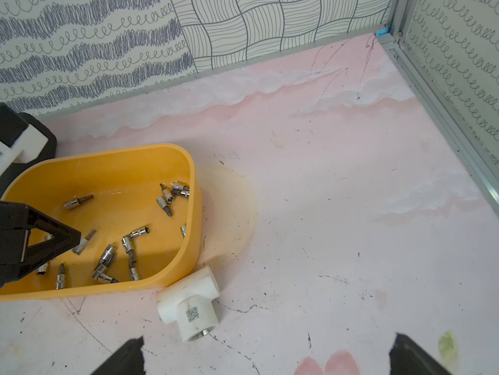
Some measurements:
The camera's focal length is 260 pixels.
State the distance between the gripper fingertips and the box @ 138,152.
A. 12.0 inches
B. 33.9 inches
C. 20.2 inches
A
